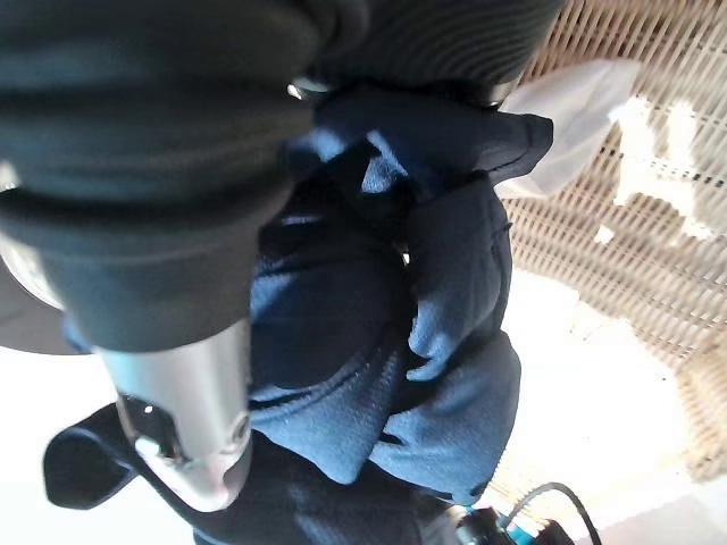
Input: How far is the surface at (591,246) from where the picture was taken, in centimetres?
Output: 31.7
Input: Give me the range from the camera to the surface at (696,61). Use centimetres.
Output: 21.8
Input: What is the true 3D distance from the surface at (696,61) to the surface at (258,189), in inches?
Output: 12.1
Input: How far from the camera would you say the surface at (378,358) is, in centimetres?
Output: 8.7
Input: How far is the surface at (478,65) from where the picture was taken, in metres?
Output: 0.074
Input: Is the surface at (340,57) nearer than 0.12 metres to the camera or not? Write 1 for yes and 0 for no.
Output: 1
